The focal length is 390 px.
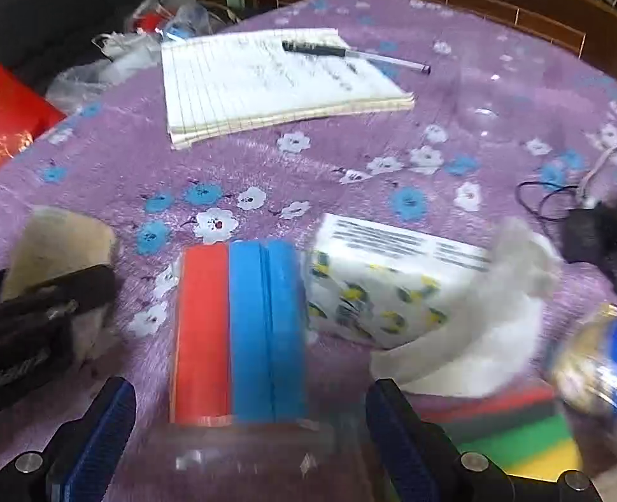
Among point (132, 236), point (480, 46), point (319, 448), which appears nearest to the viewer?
point (319, 448)

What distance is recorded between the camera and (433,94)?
0.303 metres

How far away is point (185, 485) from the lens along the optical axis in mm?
119

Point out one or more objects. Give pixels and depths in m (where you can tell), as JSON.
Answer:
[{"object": "white cloth", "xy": [480, 346]}, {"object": "beige tissue pack", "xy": [63, 244]}, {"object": "patterned tissue pack", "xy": [378, 288], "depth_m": 0.130}]

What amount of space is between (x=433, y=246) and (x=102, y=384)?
14.3cm

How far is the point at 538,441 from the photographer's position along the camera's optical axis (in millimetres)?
117

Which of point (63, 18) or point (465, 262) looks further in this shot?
point (63, 18)

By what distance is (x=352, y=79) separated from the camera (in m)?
0.308

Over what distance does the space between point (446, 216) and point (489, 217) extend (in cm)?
3.0

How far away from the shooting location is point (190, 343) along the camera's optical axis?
141 mm

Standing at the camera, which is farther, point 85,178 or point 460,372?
point 85,178

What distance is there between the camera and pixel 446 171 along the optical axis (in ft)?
0.775

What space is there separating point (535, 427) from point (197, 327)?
13.9 centimetres

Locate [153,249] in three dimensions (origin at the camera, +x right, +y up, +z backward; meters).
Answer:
(-0.079, 0.001, -0.190)

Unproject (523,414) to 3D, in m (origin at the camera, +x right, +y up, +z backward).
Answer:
(0.085, -0.059, -0.125)

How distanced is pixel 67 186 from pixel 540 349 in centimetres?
29.3

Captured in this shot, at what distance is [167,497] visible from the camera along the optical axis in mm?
115

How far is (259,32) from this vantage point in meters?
0.372
